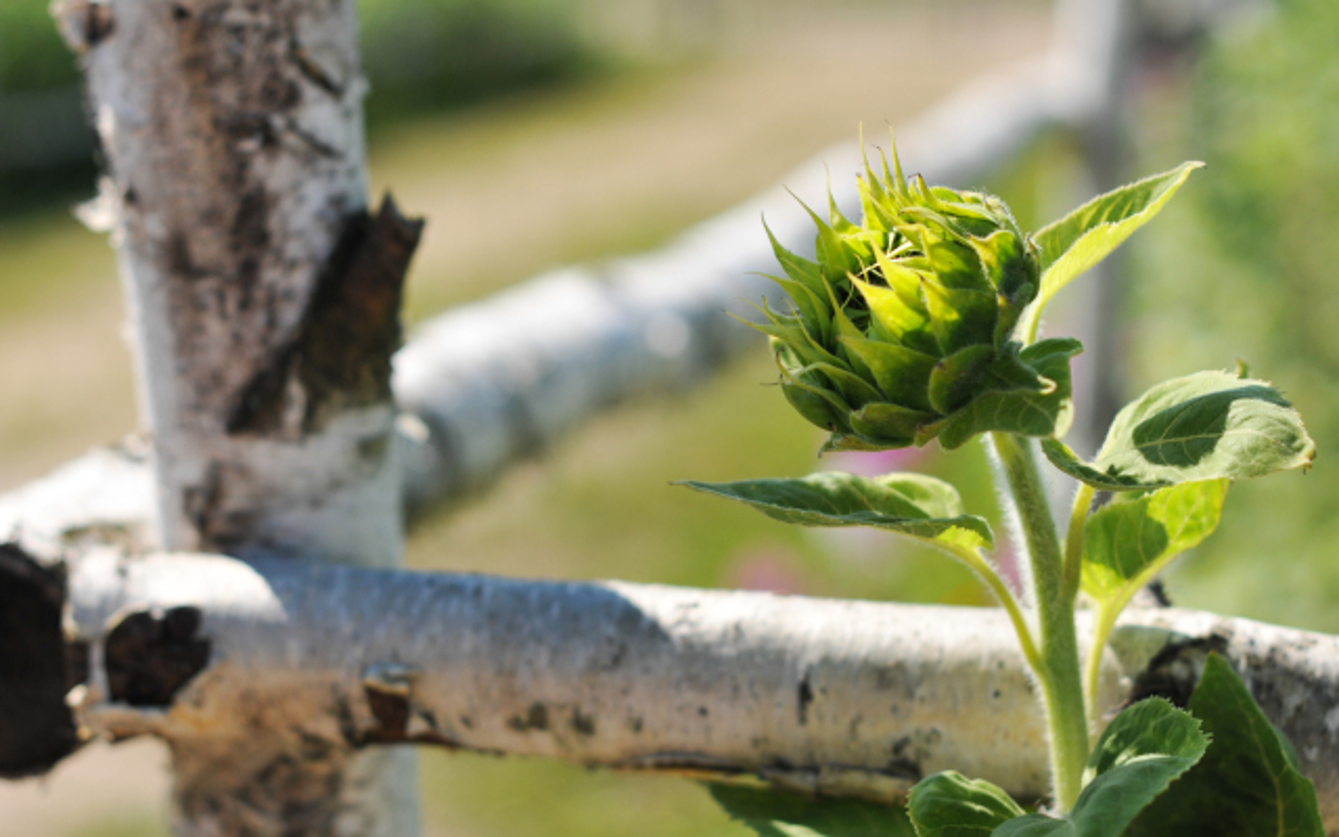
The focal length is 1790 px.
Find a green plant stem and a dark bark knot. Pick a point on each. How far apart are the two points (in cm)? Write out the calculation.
Green plant stem: at (1051, 618), depth: about 48.4 cm
Dark bark knot: at (339, 331), depth: about 69.2 cm
Difference in the image plane: about 24.7 cm
Depth difference = 69.2 - 48.4 = 20.8 cm
Straight-line distance = sqrt(difference in the image plane^2 + depth difference^2) = sqrt(24.7^2 + 20.8^2) = 32.3 cm
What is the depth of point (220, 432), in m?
0.707
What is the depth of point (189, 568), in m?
0.697
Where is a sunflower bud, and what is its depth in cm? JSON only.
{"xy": [906, 314], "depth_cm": 44.7}
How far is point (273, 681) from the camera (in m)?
0.666
